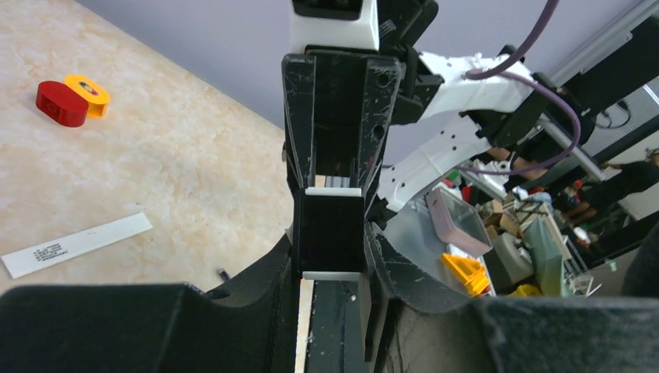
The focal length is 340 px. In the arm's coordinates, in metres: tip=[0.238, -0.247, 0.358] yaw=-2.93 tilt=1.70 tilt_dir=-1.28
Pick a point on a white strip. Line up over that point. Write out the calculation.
White strip: at (35, 258)
Going straight down, the gripper lands: below the image
Gap right in the image ≈ -0.171 m
Gap up in the image ≈ 0.122 m
Image right, in the arm's axes = (cos(yaw), sin(yaw)) = (cos(-2.93), sin(-2.93)) = (-0.978, -0.210)
Image up, in the arm's axes = (-sin(yaw), cos(yaw)) = (0.210, -0.978)
Move = gap right × image right + gap up × image up = -0.171 × (-0.978, -0.210) + 0.122 × (0.210, -0.978) = (0.193, -0.083) m
Target = tip + move = (0.238, -0.247) + (0.193, -0.083) = (0.431, -0.330) m
Length of the move = √(0.193² + (-0.083)²) = 0.210 m
Lined up before the move (within 0.02 m)? 0.210 ≥ 0.02, so no
